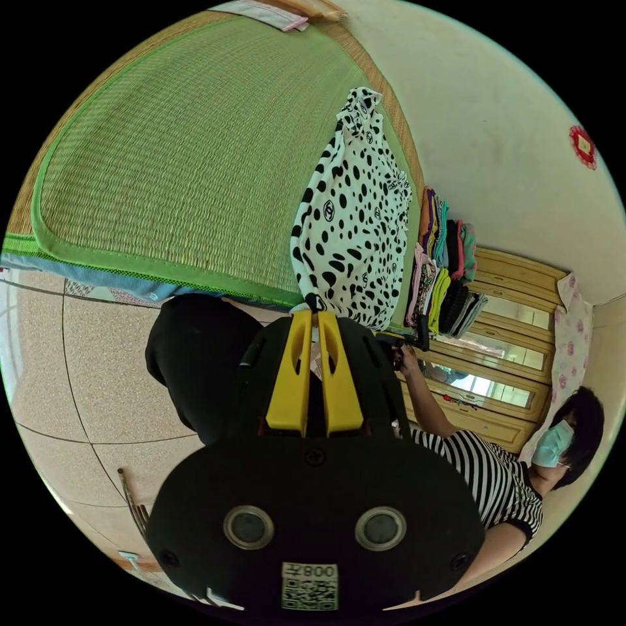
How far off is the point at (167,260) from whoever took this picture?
It's about 13.5 centimetres away.
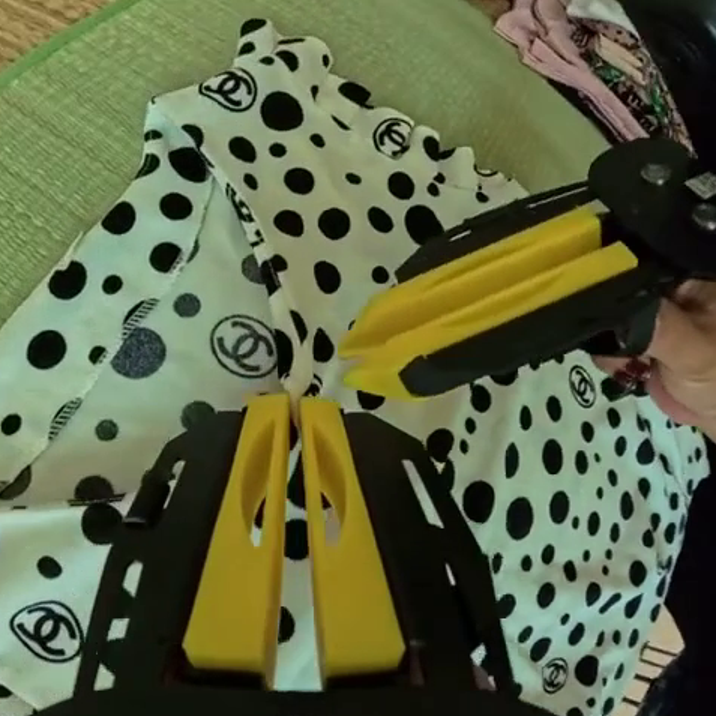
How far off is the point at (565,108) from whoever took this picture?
It's about 48.8 centimetres away.
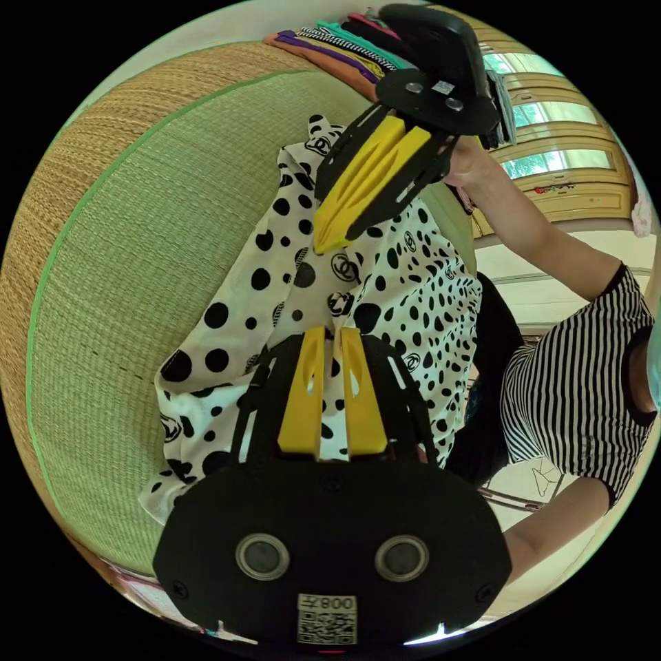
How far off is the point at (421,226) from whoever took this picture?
It's about 32.9 centimetres away.
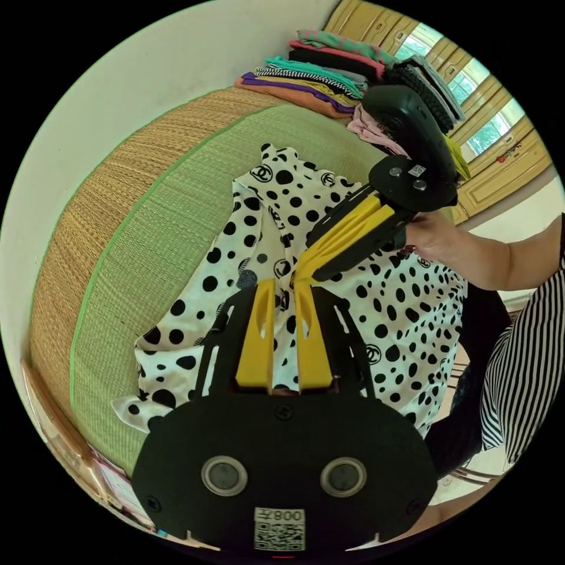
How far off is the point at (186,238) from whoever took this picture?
It's about 20.8 centimetres away.
